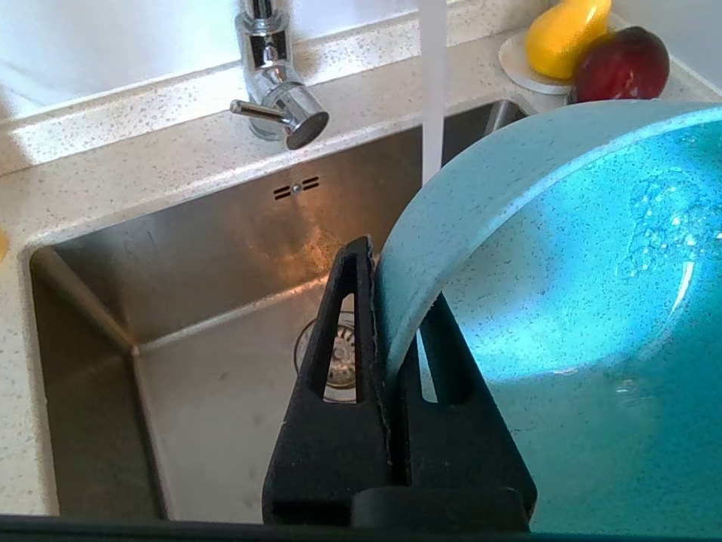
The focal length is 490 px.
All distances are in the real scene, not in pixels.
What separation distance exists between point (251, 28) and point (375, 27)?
0.182m

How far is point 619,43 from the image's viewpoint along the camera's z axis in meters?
0.432

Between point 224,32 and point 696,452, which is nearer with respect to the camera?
point 696,452

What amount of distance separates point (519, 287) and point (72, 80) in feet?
1.439

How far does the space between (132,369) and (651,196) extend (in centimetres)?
53.6

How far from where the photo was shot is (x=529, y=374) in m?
0.166

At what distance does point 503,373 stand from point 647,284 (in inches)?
2.03

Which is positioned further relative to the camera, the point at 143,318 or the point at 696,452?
the point at 143,318

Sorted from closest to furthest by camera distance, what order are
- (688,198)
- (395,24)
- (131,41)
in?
(688,198)
(131,41)
(395,24)

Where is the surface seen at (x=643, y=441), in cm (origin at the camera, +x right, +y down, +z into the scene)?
(8.4, 5.1, 14.9)

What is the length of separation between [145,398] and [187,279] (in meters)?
0.146

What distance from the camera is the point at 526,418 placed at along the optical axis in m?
0.159

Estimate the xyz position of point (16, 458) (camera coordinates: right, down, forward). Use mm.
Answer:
(-234, 127, 309)

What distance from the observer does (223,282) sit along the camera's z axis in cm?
54.9

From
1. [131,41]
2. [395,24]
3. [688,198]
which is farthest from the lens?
[395,24]

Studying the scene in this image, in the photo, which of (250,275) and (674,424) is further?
(250,275)

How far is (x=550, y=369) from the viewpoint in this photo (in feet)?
0.546

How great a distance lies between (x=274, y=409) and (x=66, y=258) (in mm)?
269

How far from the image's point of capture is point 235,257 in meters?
0.528

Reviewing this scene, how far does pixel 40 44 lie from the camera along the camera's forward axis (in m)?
0.387

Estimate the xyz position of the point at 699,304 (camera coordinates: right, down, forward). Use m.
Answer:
(0.101, 0.010, 0.151)

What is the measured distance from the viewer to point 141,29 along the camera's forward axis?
416mm

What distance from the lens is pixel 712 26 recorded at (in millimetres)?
454
